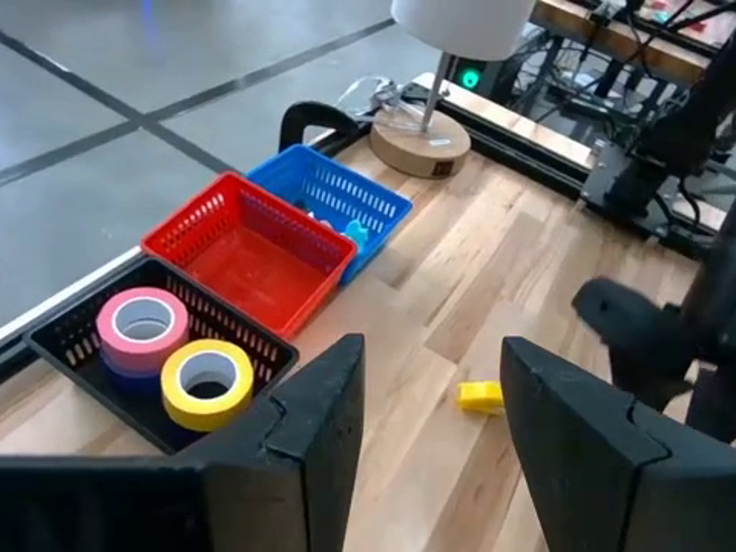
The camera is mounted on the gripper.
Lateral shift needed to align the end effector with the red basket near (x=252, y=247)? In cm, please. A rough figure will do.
15 to the left
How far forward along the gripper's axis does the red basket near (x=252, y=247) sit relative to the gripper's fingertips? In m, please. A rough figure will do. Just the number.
0.38
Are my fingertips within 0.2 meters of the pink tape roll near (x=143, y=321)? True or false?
False.
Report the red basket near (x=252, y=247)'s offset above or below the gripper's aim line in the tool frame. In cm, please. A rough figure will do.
8 down
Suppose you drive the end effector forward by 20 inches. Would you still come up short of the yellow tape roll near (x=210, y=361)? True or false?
False.
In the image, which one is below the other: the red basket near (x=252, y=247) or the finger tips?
The finger tips.
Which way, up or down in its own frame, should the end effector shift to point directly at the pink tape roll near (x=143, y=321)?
down
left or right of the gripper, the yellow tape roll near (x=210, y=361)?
left
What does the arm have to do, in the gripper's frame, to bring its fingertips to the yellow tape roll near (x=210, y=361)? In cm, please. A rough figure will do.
14 to the left, 12 down, 22 forward
